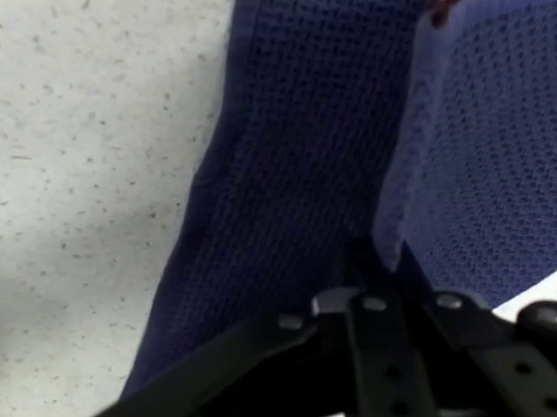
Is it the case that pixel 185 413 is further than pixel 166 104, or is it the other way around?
pixel 166 104

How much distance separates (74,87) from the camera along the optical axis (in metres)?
0.182

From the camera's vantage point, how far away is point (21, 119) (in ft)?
0.605

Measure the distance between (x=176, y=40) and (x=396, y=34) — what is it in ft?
0.224

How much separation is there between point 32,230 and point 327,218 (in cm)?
10.5

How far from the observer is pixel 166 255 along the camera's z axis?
234mm

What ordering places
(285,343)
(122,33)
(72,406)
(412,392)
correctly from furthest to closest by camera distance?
(72,406)
(122,33)
(285,343)
(412,392)

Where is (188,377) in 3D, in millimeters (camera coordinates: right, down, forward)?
(-15, 29, 103)

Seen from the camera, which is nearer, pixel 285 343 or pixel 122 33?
pixel 285 343

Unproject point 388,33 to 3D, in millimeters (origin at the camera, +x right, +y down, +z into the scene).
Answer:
(34, -55, 193)

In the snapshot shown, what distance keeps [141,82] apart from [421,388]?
0.131m

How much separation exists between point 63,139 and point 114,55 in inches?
1.31

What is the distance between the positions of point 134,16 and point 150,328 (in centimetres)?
12.8

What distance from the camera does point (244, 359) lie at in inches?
4.26

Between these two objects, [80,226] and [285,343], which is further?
[80,226]

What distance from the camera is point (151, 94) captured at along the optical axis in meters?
0.190

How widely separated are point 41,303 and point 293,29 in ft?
0.461

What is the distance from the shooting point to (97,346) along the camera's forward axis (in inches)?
10.11

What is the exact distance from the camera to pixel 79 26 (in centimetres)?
17.1

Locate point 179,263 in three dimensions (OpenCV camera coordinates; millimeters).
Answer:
(-37, 21, 229)

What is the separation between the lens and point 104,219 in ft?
0.708

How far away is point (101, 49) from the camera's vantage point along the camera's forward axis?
0.581 feet

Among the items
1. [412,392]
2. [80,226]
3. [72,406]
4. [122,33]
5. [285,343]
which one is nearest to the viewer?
[412,392]
